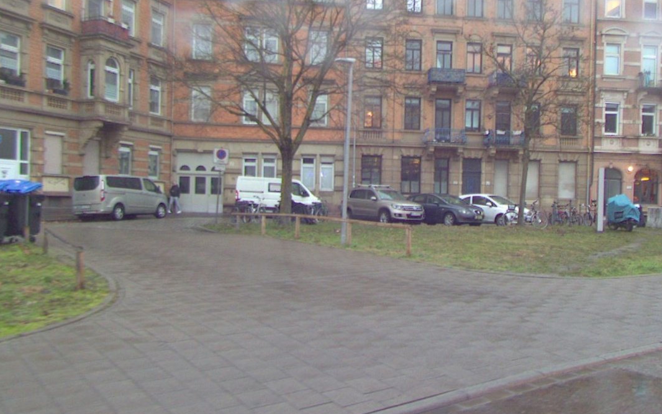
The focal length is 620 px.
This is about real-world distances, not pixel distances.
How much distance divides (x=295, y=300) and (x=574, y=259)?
852cm

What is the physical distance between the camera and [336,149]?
37.7 metres

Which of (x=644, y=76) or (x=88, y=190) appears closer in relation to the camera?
(x=88, y=190)

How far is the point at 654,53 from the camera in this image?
3943 cm

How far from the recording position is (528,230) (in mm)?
22054

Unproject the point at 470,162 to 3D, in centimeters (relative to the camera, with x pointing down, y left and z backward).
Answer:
(-291, -956, -4185)

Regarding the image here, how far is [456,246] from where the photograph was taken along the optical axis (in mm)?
15501

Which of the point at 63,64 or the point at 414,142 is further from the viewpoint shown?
the point at 414,142

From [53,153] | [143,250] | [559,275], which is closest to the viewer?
[559,275]

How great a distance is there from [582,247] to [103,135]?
79.8 feet

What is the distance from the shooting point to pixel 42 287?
333 inches

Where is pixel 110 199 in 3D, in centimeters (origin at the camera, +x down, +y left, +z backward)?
(-32, 943, -2684)

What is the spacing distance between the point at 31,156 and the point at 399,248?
20.2m

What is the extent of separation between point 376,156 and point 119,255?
29.7 metres

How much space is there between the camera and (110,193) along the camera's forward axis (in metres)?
26.9

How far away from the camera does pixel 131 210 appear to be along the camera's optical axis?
28.0 m

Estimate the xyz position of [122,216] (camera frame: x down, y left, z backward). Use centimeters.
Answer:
(39, 910, -2744)

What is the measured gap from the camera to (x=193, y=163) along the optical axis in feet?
123

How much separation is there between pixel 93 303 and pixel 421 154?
31997 mm

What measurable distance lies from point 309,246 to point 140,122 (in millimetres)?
22330

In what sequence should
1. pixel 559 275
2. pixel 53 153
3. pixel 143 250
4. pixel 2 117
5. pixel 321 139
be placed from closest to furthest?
pixel 559 275 → pixel 143 250 → pixel 2 117 → pixel 53 153 → pixel 321 139

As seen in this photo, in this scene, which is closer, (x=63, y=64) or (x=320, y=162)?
(x=63, y=64)

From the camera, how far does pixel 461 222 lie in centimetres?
2529
